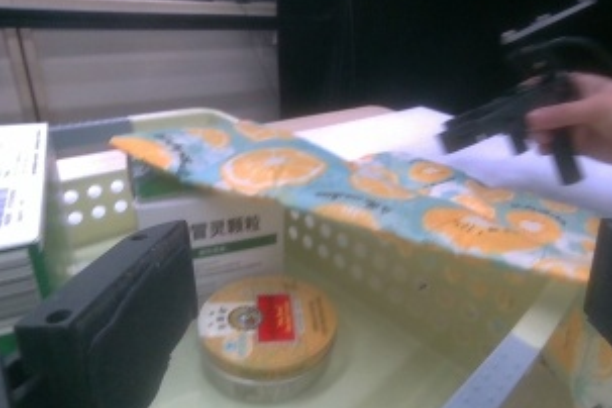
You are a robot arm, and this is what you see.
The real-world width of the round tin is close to 6.5 cm.
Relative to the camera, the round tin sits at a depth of 22.2 cm.
